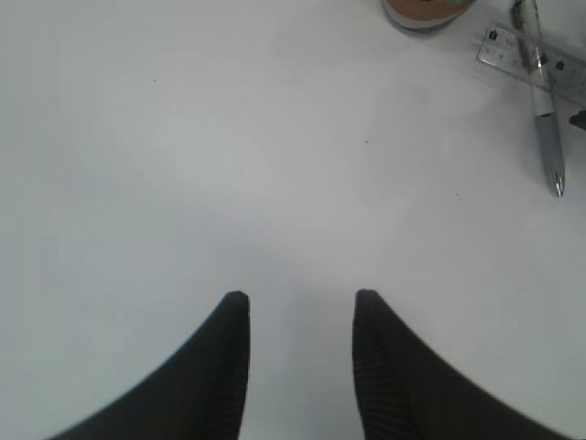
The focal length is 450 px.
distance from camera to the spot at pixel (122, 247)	11.5 inches.
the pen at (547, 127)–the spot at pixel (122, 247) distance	11.5 inches.
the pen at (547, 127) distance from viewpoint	12.0 inches.
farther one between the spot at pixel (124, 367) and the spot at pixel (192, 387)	The spot at pixel (124, 367).
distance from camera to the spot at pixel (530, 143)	12.2 inches.
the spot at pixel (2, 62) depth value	11.4 inches.
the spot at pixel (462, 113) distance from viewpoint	12.1 inches.
